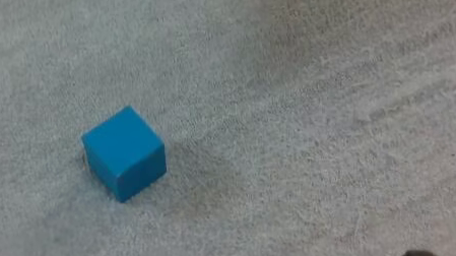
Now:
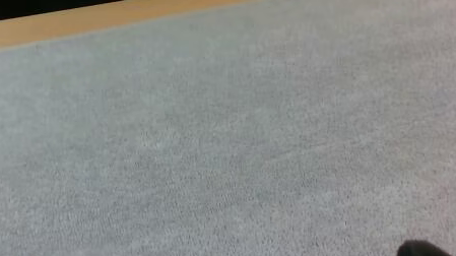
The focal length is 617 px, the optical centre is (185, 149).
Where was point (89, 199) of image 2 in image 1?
out of view
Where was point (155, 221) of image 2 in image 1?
[5, 22]
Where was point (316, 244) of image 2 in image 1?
[154, 18]
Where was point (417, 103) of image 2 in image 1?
out of view
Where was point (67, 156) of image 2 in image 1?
out of view
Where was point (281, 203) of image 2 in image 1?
out of view
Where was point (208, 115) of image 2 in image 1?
out of view
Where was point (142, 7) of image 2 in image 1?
out of view
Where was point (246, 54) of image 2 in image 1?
out of view
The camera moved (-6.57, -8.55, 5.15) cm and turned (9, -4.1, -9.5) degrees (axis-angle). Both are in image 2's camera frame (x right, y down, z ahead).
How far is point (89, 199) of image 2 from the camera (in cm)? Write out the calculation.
Same point in image 1: out of view, so can't triangulate
Estimated depth: about 42.2 cm
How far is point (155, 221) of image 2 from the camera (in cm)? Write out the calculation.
Same point in image 1: (5, 22)
Lens distortion: small
Corrected for the turn = (5, 22) rotated by (-9, 4.1, 9.5) degrees = (70, 98)
Shift in y = 98 - 221 = -123 px
Pixels from centre = 98 - 149 = -51 px
Depth = (focal length * move down - pixels from centre * move ahead) / shift = (617 * (-8.55) - (-51) * 5.15) / (-123) = (-5275.35 - (-262.65)) / (-123) = -5012.7 / (-123) = 40.8 cm
